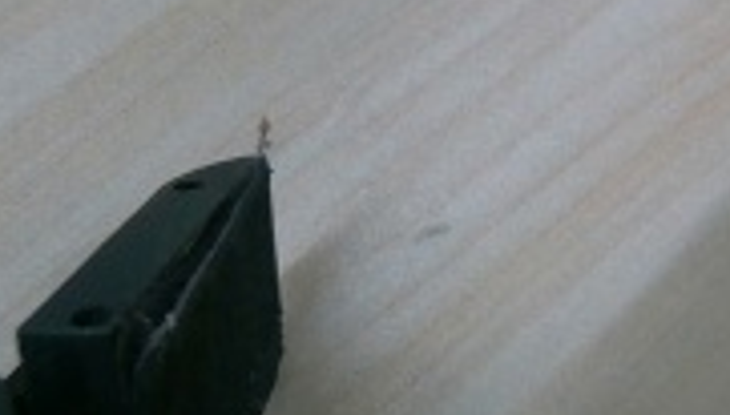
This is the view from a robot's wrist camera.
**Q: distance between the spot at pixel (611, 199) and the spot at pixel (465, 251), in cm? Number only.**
2.1

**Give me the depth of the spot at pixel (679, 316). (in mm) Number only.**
108

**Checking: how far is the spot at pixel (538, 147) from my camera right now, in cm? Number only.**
11.8

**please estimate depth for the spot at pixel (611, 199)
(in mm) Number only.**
114

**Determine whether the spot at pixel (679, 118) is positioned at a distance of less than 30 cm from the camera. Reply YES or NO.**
YES

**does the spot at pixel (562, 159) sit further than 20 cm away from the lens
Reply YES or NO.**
NO

